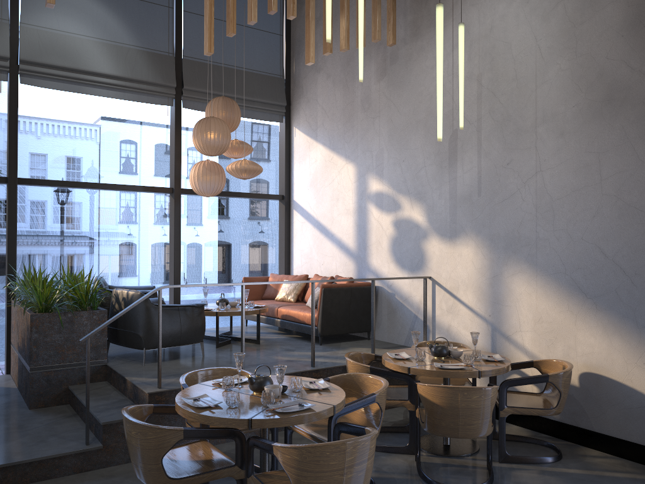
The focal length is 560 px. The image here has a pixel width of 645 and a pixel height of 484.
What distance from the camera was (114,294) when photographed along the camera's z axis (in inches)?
233

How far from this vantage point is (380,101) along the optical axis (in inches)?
283

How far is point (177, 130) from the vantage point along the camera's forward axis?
7.98 m

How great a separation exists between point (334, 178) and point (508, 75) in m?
3.08

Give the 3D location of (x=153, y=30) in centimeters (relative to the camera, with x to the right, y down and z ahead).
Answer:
(-237, -296, 782)

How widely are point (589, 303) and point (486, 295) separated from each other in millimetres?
1103

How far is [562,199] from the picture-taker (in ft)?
16.5

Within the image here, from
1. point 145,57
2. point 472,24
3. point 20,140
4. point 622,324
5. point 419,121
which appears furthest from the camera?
point 20,140

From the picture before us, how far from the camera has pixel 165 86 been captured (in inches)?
311

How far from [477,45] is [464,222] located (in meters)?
1.87

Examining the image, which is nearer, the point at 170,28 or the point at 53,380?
the point at 53,380

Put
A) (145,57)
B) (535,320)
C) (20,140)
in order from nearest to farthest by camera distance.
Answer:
(535,320)
(145,57)
(20,140)

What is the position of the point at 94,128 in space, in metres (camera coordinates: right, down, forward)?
(-9.62, -4.76, 23.53)

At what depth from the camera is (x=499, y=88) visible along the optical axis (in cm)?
563

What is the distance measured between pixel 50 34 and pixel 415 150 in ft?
15.8

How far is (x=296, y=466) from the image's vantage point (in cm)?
272

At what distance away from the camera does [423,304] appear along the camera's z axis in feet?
20.9

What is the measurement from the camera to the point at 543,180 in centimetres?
521

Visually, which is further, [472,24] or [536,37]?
[472,24]

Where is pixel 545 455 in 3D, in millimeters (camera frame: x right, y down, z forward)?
(1843, 1765, 4624)

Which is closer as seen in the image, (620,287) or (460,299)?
(620,287)

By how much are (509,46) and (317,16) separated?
375cm

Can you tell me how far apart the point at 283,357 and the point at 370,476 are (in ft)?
10.3
